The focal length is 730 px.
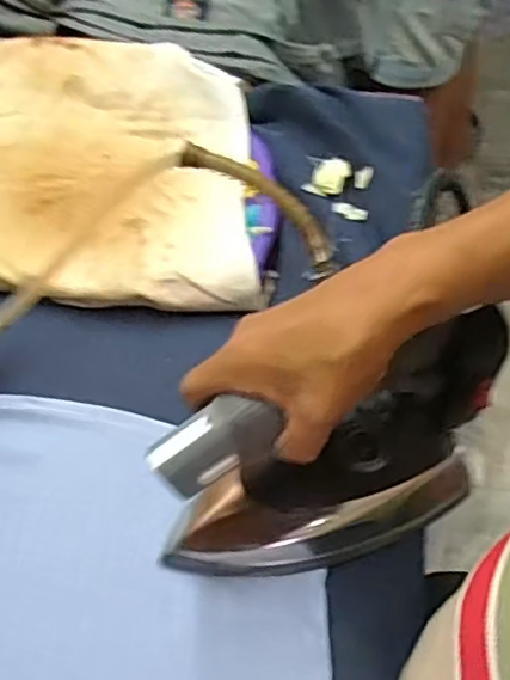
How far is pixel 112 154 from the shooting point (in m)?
0.622

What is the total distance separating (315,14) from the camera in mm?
864

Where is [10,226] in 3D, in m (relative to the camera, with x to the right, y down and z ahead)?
(-0.191, -0.086, 0.569)

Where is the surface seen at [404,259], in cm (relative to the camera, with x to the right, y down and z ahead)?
(6.5, -3.3, 32.7)

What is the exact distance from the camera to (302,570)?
0.423 metres

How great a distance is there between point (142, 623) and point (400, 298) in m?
0.238

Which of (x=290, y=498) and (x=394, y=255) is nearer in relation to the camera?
(x=394, y=255)

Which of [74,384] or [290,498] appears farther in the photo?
[74,384]

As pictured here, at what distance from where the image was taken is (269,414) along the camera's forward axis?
13.74 inches

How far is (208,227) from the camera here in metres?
0.566

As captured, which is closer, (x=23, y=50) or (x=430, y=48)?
(x=23, y=50)

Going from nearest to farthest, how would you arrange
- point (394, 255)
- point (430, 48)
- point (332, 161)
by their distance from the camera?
1. point (394, 255)
2. point (332, 161)
3. point (430, 48)

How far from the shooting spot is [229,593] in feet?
1.372

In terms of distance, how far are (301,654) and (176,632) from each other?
2.86 inches

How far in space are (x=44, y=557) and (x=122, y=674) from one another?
89 millimetres

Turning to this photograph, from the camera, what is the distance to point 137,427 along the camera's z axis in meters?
0.485

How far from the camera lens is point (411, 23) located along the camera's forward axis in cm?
97.9

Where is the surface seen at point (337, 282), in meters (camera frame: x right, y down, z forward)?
(0.038, -0.025, 0.349)

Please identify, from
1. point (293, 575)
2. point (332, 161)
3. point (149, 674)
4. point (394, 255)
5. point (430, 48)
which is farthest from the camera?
point (430, 48)

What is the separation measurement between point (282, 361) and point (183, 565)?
0.164 metres

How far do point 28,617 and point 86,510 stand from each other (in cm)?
7.4

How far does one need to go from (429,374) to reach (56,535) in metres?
0.245

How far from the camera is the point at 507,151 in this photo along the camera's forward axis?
205.5 centimetres
